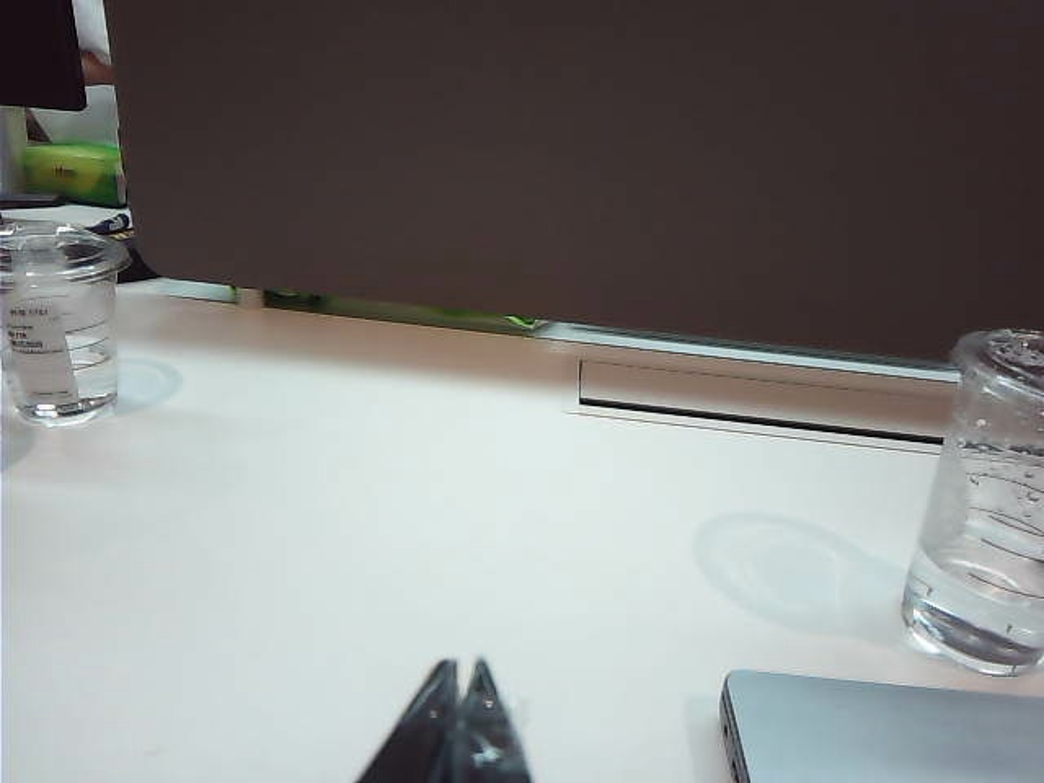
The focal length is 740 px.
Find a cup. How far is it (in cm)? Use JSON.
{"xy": [59, 268], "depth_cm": 43.6}
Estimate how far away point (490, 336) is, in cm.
68.9
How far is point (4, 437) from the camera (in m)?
0.456
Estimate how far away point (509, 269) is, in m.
0.672
